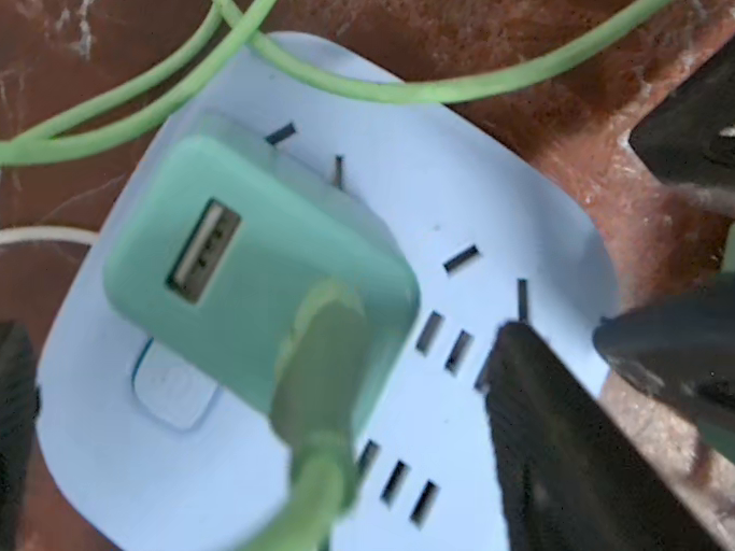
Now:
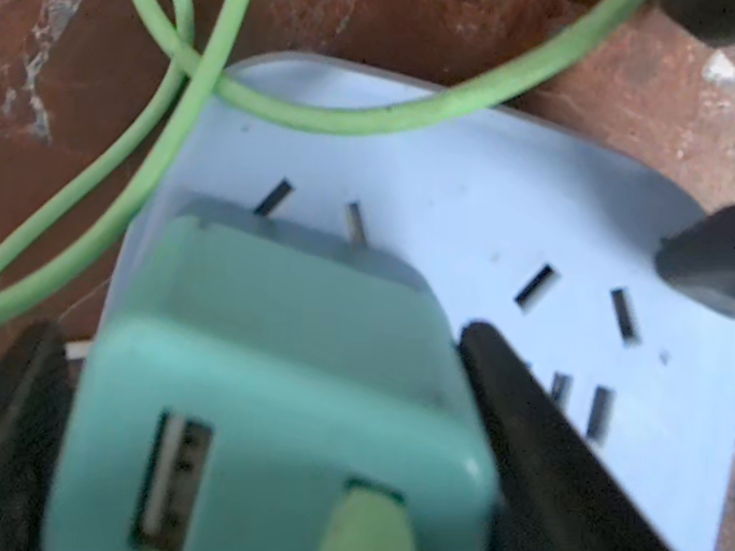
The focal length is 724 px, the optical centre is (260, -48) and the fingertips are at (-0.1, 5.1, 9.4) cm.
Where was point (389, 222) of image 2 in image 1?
[363, 176]
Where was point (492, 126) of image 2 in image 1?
[455, 129]
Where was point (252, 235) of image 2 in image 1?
[267, 146]
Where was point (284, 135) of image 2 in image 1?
[297, 87]
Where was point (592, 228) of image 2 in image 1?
[514, 229]
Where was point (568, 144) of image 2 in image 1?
[510, 161]
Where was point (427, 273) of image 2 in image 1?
[386, 220]
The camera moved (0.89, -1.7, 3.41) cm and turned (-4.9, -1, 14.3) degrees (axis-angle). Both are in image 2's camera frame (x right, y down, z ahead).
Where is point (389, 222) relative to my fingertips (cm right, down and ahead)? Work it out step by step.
In image 1: (363, 176)
Lens distortion: small
Without the rotation = (363, 176) rotated by (4.9, 1, -14.3) degrees = (417, 78)
Disparity in y = 78 - 222 = -144 px
Pixels from centre = 78 - (-48) = 126 px
Depth = (focal length × move down - pixels from centre × move ahead) / disparity = (724 × (-1.7) - 126 × 3.41) / (-144) = (-1230.8 - 429.66) / (-144) = -1660.46 / (-144) = 11.5 cm
Right of the camera ≈ 2.0 cm
Down from the camera ≈ 4.0 cm
From the fingertips = (right, down, depth) - fingertips = (2.0, 4.0, 11.5) - (-0.1, 5.1, 9.4) = (2.1, -1.1, 2.1) cm
Between the fingers? no
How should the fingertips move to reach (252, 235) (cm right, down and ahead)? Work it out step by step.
In image 1: (267, 146)
Lens distortion: small
Without the rotation = (267, 146) rotated by (4.9, 1, -14.3) degrees = (319, 73)
Disparity in y = 73 - 235 = -162 px
Pixels from centre = 73 - (-48) = 121 px
Depth = (focal length × move down - pixels from centre × move ahead) / disparity = (724 × (-1.7) - 121 × 3.41) / (-162) = (-1230.8 - 412.61) / (-162) = -1643.41 / (-162) = 10.1 cm
Right of the camera ≈ -0.1 cm
Down from the camera ≈ 3.7 cm
From the fingertips = (right, down, depth) - fingertips = (-0.1, 3.7, 10.1) - (-0.1, 5.1, 9.4) = (0.0, -1.4, 0.7) cm
Between the fingers? maybe
